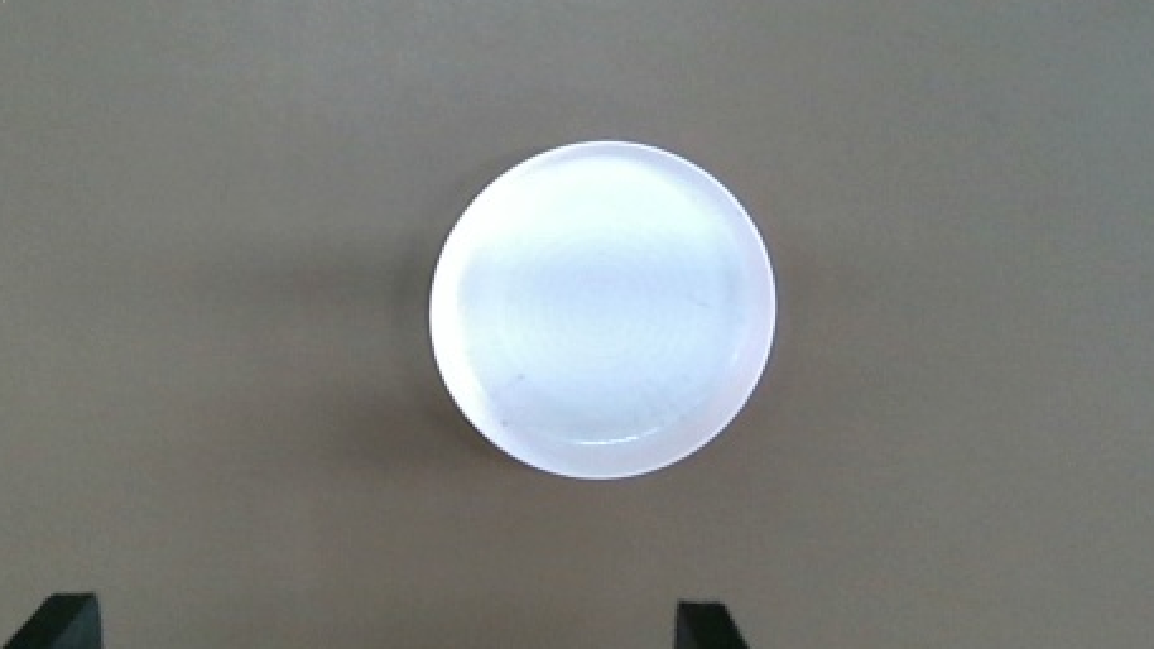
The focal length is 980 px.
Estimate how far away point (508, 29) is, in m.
0.519
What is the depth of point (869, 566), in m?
0.567
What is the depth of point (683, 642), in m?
0.141
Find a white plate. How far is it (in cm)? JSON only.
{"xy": [602, 284], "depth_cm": 53.9}
